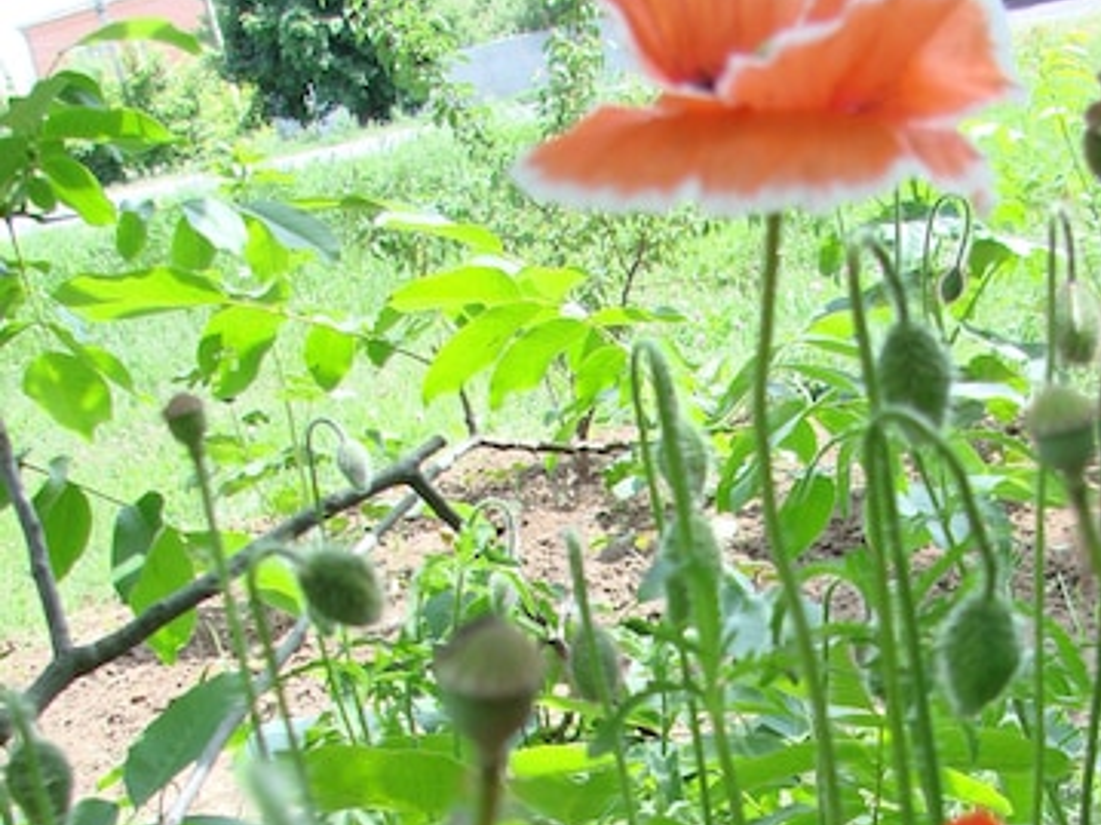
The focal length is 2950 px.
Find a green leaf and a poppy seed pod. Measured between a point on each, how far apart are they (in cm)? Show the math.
Green leaf: at (139, 292), depth ≈ 84.7 cm
Poppy seed pod: at (489, 682), depth ≈ 36.6 cm
Difference in the image plane ≈ 19.0 cm
Depth difference = 84.7 − 36.6 = 48.1 cm
Distance = √(difference in the image plane² + depth difference²) = √(19.0² + 48.1²) = 51.7 cm
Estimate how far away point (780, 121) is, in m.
0.445
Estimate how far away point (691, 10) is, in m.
0.481
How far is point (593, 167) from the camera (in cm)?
45.9
